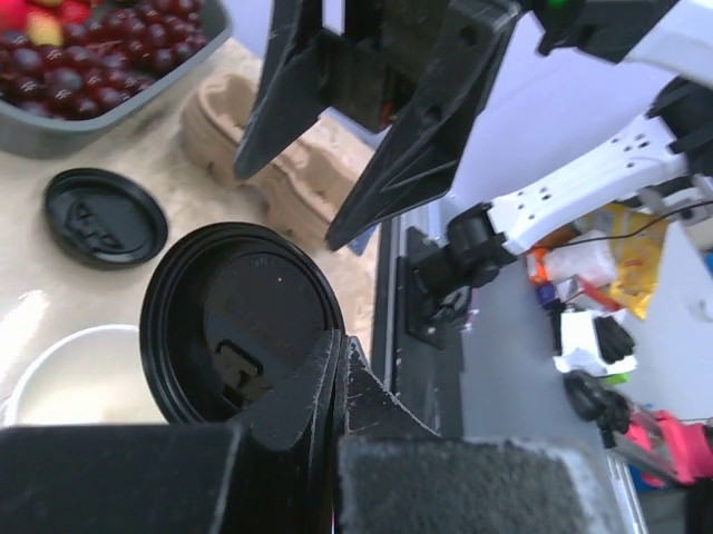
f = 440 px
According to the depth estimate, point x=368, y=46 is 226 mm from the camera.
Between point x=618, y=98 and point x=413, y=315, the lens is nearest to point x=413, y=315.
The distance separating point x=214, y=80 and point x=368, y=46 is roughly 255 mm.
